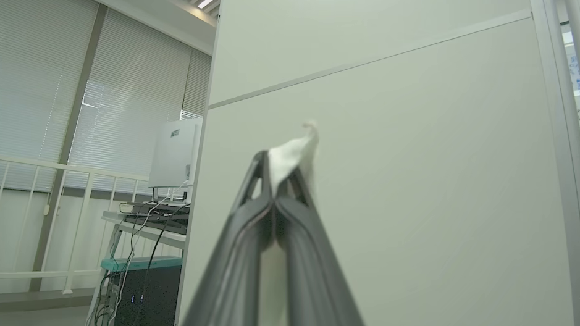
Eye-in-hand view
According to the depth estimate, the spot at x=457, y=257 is 0.56 m from the camera.
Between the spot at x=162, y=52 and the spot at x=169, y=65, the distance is 0.14 m.
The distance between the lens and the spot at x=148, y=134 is 2.68 m.
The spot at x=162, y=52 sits 2.77 m from the camera.
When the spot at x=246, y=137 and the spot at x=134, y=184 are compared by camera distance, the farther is the spot at x=134, y=184.
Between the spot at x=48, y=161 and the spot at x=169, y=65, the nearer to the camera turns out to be the spot at x=48, y=161.
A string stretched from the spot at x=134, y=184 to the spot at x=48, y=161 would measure 0.65 m.
